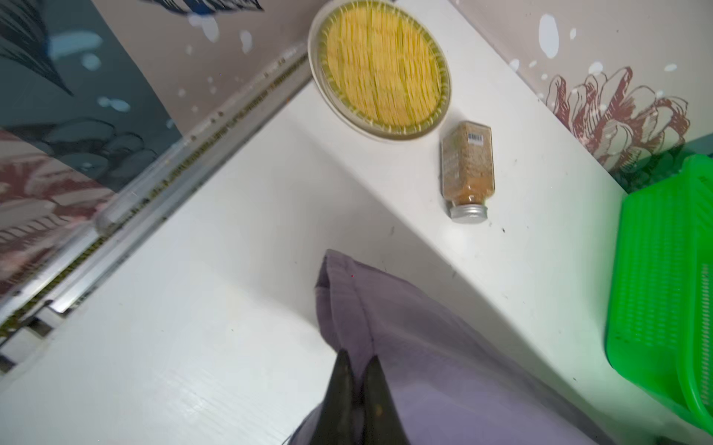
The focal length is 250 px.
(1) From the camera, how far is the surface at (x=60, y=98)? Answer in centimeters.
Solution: 17 centimeters
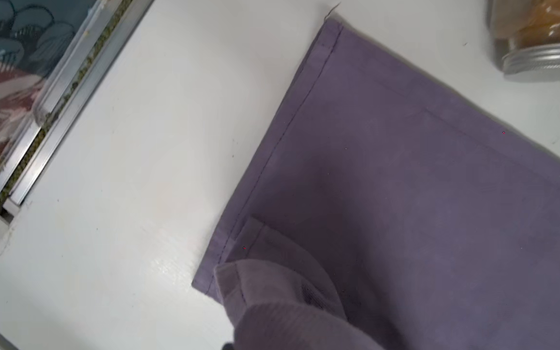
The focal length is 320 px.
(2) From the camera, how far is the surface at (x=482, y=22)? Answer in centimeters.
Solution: 25 centimeters
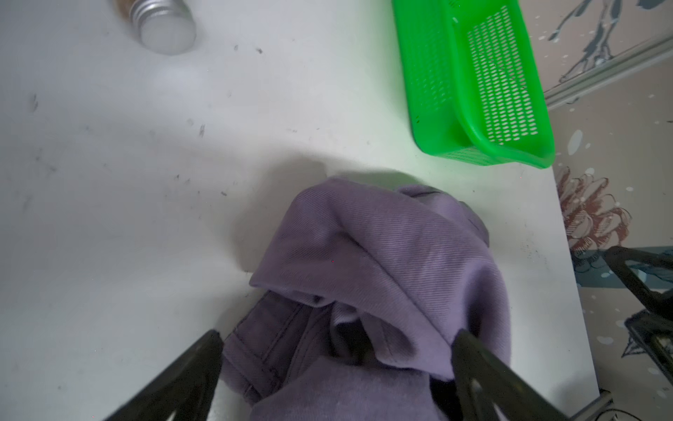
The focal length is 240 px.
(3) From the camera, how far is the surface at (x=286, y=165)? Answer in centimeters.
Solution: 24 centimeters
